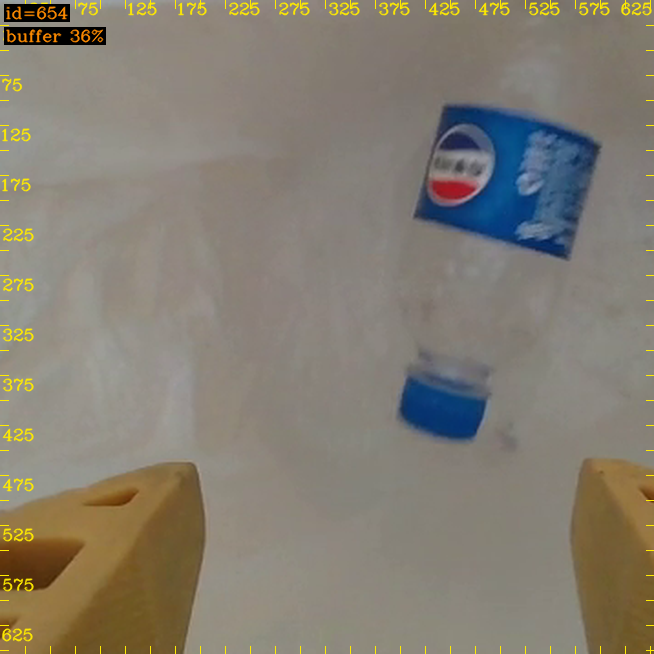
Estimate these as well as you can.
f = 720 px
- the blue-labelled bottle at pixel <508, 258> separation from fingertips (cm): 17.3
